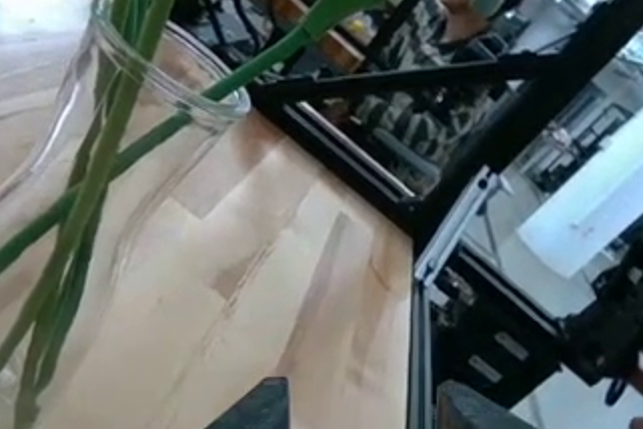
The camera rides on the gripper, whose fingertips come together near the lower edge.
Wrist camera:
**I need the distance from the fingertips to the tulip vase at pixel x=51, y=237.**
Approximately 11.7 cm

